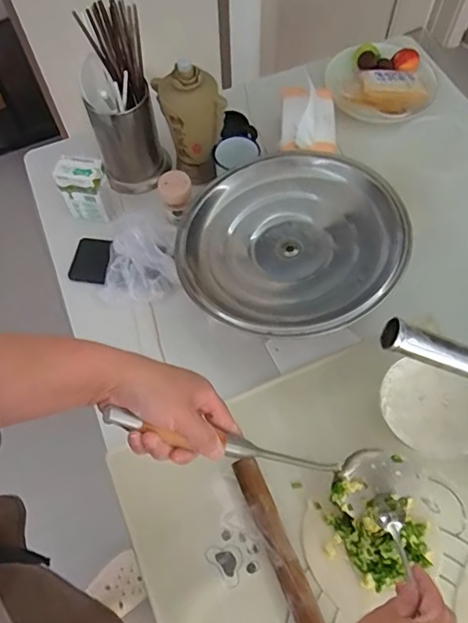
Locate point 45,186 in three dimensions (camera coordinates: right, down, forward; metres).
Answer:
(-0.455, -0.302, 1.210)

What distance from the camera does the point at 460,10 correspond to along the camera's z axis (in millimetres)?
1846

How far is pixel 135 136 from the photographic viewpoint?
776mm

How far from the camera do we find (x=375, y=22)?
1879 mm

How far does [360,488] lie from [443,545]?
0.124 meters

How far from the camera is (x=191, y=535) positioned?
0.617 metres

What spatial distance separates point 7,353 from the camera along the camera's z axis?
38.5cm

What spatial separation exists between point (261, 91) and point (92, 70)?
34.2 centimetres

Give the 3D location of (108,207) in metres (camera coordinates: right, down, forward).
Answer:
(-0.201, -0.168, 0.804)

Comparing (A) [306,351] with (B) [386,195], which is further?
(A) [306,351]

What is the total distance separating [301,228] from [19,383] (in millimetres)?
475

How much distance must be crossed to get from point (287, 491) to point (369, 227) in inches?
13.68

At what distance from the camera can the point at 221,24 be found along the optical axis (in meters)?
1.513

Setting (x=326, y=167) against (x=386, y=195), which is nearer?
(x=386, y=195)

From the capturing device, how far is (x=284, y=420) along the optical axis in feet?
2.184

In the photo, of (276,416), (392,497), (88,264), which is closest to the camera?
(392,497)

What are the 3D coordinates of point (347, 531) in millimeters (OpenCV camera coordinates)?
(133, 258, 594)

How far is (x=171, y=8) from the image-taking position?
1376 mm

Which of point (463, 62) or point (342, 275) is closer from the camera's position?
point (342, 275)

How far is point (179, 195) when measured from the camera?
2.460ft

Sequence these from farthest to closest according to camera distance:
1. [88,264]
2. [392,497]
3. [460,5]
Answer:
[460,5]
[88,264]
[392,497]

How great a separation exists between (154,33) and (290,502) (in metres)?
1.330

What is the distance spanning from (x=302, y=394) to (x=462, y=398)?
20.6 cm
